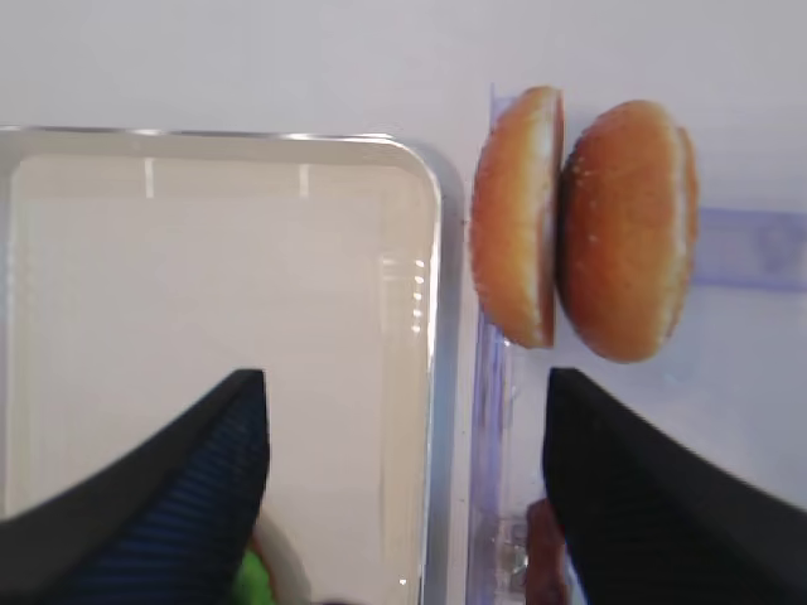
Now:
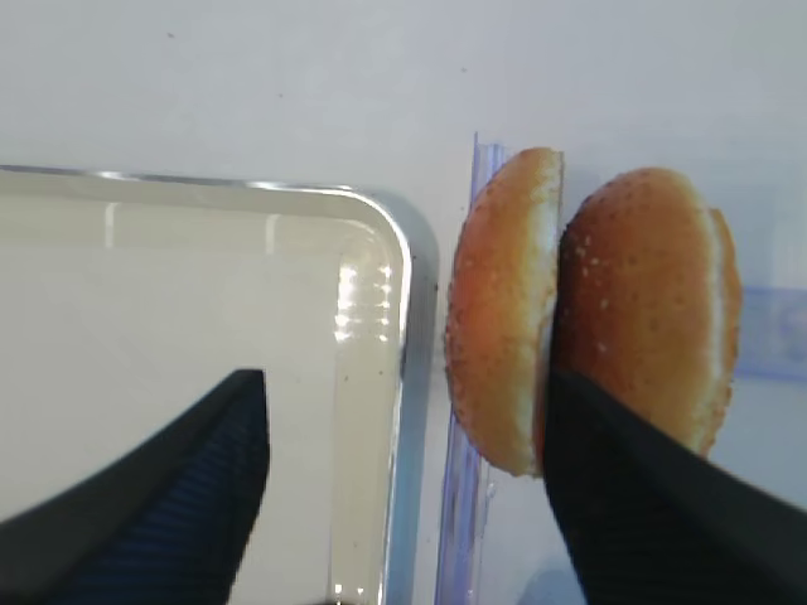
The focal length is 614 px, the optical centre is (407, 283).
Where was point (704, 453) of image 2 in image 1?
[673, 315]
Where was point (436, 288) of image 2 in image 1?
[463, 222]
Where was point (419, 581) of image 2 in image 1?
[455, 470]
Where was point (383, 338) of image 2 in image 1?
[419, 266]
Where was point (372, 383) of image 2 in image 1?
[411, 305]
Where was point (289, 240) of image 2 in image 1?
[337, 186]
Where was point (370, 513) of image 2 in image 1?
[412, 414]
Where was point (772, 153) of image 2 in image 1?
[750, 90]
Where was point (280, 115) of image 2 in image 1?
[326, 80]
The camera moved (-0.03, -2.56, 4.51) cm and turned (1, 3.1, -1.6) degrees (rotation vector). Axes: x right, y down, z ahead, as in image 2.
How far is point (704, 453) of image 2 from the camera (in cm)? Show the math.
Match in image 1: (673, 315)
Lens distortion: small
Without the rotation = (673, 315) rotated by (-1, -3.1, 1.6) degrees = (634, 332)
Parallax in y = 332 - 453 = -121 px
Pixels from centre = 332 - 283 = 49 px
Depth = (focal length * move down - pixels from centre * move ahead) / parallax = (614 * (-2.56) - 49 * 4.51) / (-121) = (-1571.84 - 220.99) / (-121) = -1792.83 / (-121) = 14.8 cm
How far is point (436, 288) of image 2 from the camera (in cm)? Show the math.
Match in image 1: (463, 222)
Lens distortion: small
Without the rotation = (463, 222) rotated by (-1, -3.1, 1.6) degrees = (431, 234)
Parallax in y = 234 - 288 = -54 px
Pixels from centre = 234 - 283 = -49 px
Depth = (focal length * move down - pixels from centre * move ahead) / parallax = (614 * (-2.56) - (-49) * 4.51) / (-54) = (-1571.84 - (-220.99)) / (-54) = -1350.85 / (-54) = 25.0 cm
